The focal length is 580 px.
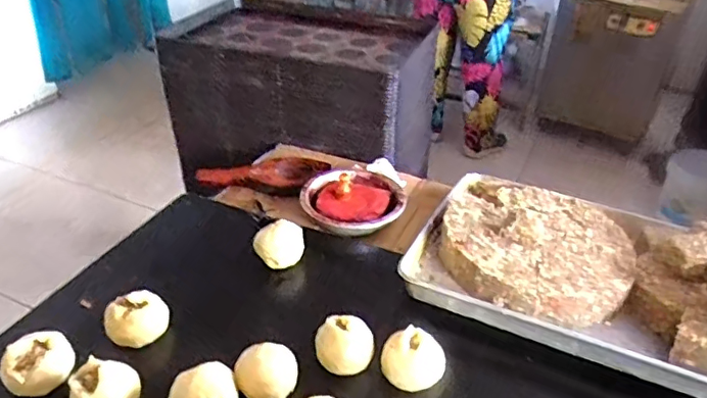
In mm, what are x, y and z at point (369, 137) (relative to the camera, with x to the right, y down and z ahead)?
(35, -136, 1264)

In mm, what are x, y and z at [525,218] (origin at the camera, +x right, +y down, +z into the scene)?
(272, 31, 911)

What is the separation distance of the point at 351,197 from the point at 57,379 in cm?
55.0

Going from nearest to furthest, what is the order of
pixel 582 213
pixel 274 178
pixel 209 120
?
pixel 582 213 → pixel 274 178 → pixel 209 120

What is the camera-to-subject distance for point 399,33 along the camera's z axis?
4.857 ft

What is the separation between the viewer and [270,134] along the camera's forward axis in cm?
132.5

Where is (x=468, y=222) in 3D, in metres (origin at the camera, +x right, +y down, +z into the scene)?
(0.189, 0.039, 0.947)

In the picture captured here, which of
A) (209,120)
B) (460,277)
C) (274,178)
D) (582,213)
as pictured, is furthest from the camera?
(209,120)

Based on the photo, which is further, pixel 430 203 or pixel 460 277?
pixel 430 203

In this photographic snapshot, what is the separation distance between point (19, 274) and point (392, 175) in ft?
5.042

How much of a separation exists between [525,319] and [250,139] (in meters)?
0.803

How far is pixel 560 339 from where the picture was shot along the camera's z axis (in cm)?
78.0

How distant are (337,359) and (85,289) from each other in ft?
1.408

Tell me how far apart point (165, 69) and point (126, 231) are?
3.813 feet

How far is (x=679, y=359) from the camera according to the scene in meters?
0.783

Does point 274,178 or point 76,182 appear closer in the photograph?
point 274,178

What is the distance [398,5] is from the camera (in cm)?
253.4

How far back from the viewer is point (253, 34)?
1455 mm

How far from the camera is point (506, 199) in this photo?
106.7 cm

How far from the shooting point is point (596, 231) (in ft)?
3.260

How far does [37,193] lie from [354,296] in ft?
6.269

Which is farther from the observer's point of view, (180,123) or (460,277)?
(180,123)

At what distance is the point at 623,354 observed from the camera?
2.449ft
